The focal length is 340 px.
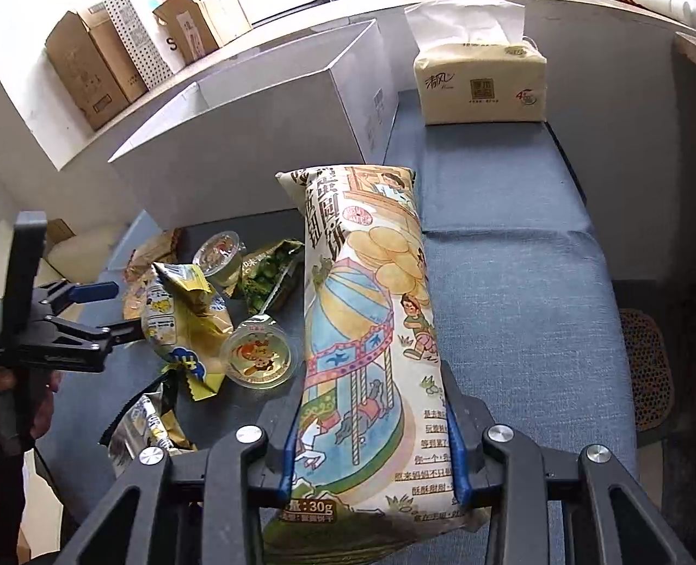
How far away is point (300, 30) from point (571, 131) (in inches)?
16.65

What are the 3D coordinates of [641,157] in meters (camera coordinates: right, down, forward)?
(0.478, -0.211, 0.361)

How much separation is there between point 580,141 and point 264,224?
0.472 m

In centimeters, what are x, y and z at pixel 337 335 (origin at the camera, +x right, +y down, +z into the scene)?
(-0.3, 1.5, 9.6)

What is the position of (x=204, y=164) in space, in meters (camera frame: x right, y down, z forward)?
(-0.135, -0.109, 0.279)

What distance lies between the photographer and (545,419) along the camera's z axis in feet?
0.455

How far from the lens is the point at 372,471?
0.073 m

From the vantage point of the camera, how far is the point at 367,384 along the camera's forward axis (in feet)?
0.284

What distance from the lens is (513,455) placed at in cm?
6.4

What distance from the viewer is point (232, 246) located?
0.255m

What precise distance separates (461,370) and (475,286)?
5.6 cm

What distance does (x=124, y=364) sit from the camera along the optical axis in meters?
0.263

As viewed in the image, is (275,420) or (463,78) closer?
(275,420)

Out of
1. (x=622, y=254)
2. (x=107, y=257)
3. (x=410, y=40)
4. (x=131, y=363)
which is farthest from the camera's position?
(x=107, y=257)

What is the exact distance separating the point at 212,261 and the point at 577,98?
50.3cm

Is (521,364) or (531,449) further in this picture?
(521,364)

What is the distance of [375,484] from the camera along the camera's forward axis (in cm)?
7.1

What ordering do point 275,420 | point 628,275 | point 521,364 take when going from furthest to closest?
point 628,275
point 521,364
point 275,420

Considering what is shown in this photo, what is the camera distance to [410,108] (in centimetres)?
37.0

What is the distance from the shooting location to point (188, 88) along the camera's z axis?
15.50 inches

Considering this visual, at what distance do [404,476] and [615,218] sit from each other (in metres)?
0.662

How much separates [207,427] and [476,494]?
19.2cm

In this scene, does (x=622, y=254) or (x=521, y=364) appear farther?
(x=622, y=254)
